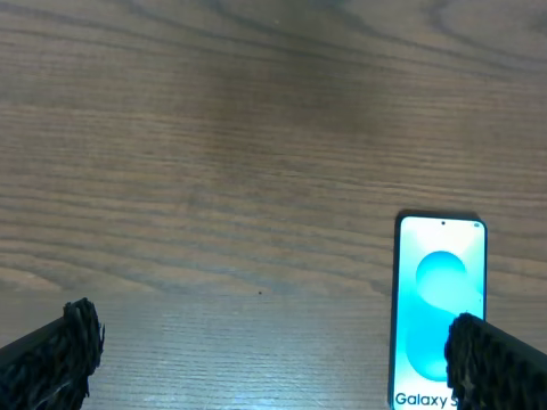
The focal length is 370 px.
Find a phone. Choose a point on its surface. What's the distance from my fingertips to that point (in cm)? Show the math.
Where the fingertips would meet: pixel (270, 336), depth ≈ 9.5 cm
Phone: pixel (439, 260), depth ≈ 29.8 cm
Forward = object depth - fingertip depth = 29.8 - 9.5 = 20.3 cm
Right of the fingertips ≈ 13.4 cm
Down from the fingertips ≈ 1.0 cm
Total distance = √(forward² + right² + down²) = √(20.3² + 13.4² + 1.0²) = 24.3 cm
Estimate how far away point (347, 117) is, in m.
0.310
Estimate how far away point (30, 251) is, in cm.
28.0
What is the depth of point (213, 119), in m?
0.301
